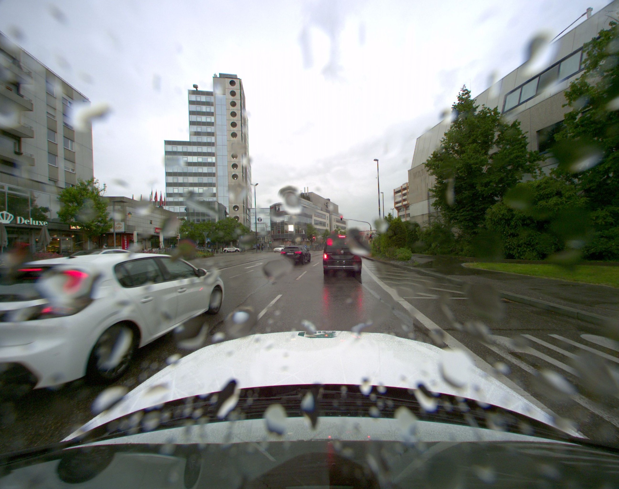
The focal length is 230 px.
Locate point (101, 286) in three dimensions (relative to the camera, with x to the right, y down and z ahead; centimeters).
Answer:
(-233, 47, 254)

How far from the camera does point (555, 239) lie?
12520 millimetres

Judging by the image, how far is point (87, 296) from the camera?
8.03ft

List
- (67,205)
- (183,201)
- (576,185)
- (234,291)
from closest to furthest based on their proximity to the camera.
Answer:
1. (234,291)
2. (576,185)
3. (67,205)
4. (183,201)

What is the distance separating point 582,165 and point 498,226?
4.56 metres

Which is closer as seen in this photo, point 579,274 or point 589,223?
point 579,274

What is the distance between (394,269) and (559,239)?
335 inches

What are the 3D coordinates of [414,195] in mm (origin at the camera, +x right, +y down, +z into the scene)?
(13252, -6183, 30488)

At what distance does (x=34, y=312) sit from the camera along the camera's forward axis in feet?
6.92

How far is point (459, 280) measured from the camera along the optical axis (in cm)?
849

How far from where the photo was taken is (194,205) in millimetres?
75500

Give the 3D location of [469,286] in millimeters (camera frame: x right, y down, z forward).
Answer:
(5259, 1433, 7808)

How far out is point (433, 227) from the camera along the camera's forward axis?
2190 cm

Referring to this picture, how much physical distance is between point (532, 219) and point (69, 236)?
41.9 metres

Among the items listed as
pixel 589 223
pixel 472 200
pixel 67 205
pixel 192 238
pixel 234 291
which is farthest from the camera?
pixel 192 238

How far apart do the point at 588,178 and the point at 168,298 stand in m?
17.5

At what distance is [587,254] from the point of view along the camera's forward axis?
483 inches

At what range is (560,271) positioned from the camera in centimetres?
882

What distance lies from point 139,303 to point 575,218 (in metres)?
17.2

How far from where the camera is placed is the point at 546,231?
48.5 feet

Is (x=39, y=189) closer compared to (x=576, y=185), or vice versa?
(x=576, y=185)

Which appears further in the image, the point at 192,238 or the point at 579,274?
the point at 192,238

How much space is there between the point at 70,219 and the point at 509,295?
33352mm
